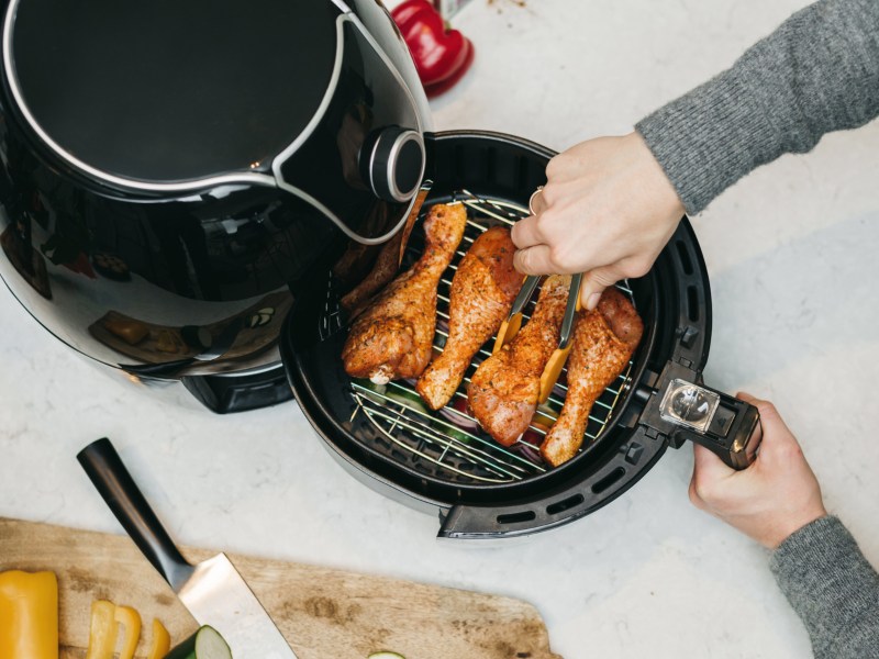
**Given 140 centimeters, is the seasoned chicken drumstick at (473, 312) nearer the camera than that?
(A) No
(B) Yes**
(B) Yes

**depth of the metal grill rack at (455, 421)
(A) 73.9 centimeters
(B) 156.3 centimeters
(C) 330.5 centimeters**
(A) 73.9 centimeters

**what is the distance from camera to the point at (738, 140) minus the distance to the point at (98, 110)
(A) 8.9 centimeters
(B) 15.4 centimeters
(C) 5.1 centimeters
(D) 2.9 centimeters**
(A) 8.9 centimeters

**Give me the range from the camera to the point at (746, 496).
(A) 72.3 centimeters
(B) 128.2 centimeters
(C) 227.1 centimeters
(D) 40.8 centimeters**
(A) 72.3 centimeters

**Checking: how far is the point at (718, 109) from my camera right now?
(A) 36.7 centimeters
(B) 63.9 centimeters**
(B) 63.9 centimeters

